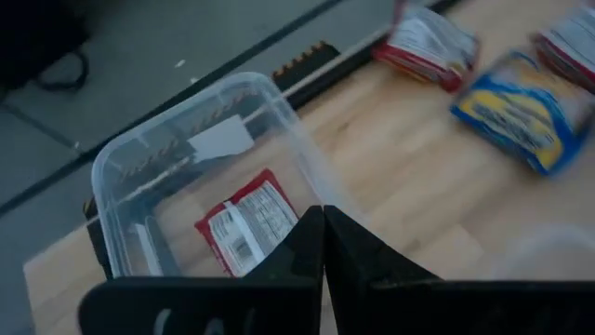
(1) If the aim is to nudge the blue-and-yellow packet located at [525, 108] so it ends up further from the red packet located at [246, 224], should the gripper contact the blue-and-yellow packet located at [525, 108] on its left or right side from the camera's perspective?
Solution: Left
(2) To push the red packet located at [246, 224] away from the blue-and-yellow packet located at [525, 108], which side of the red packet located at [246, 224] does my hand go on, left or right, from the camera's view?
Solution: Right
